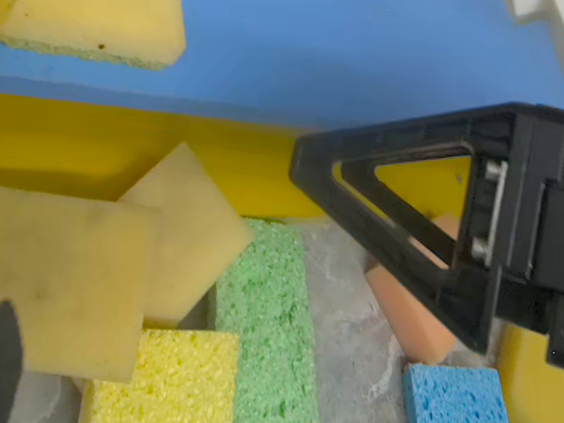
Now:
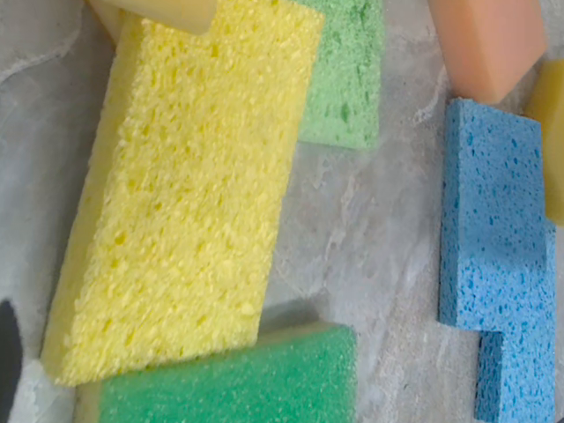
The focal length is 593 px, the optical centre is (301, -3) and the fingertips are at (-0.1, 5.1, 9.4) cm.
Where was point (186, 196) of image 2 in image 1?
out of view
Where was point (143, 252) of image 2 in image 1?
out of view
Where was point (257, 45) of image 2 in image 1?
[184, 375]
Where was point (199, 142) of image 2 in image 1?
out of view
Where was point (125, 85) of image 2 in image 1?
out of view
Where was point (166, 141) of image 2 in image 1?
out of view
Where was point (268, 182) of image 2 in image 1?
out of view
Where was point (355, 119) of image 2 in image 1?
[293, 413]
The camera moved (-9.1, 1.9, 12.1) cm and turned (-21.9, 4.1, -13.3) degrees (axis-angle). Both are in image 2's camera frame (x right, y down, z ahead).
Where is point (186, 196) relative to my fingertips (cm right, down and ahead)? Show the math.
Match in image 1: out of view, so can't triangulate
Depth by eye ≈ 19.7 cm
Right of the camera ≈ -3.8 cm
Down from the camera ≈ 6.1 cm
Offset = (right, down, depth) - fingertips = (-3.8, 6.1, 19.7) - (-0.1, 5.1, 9.4) = (-3.7, 1.0, 10.3) cm
Would closing now pinch that exact spot? no
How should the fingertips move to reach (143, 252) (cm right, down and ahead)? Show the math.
Match in image 1: out of view, so can't triangulate
Depth by eye ≈ 18.7 cm
Right of the camera ≈ -5.0 cm
Down from the camera ≈ 7.5 cm
Offset = (right, down, depth) - fingertips = (-5.0, 7.5, 18.7) - (-0.1, 5.1, 9.4) = (-4.9, 2.4, 9.3) cm
Would closing now pinch that exact spot? no
